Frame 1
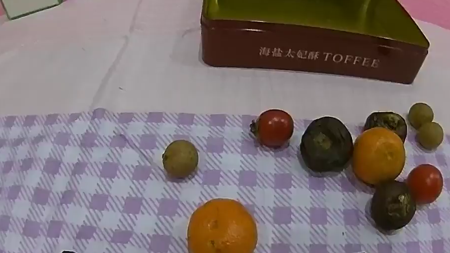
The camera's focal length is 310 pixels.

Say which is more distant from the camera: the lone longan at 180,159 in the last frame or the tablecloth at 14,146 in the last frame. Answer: The tablecloth
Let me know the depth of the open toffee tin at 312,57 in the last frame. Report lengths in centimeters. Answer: Approximately 26.5 centimetres
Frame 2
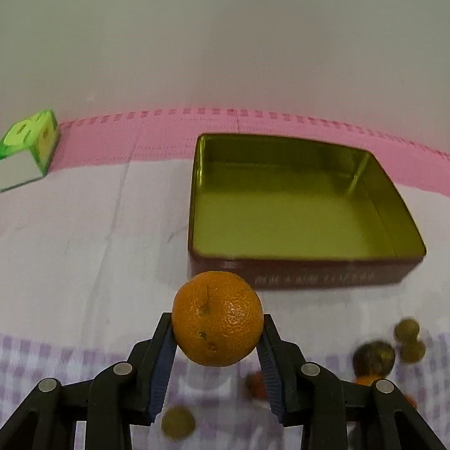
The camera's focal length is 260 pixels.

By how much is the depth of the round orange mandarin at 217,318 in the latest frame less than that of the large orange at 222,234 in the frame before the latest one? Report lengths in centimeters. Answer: 6.4 centimetres
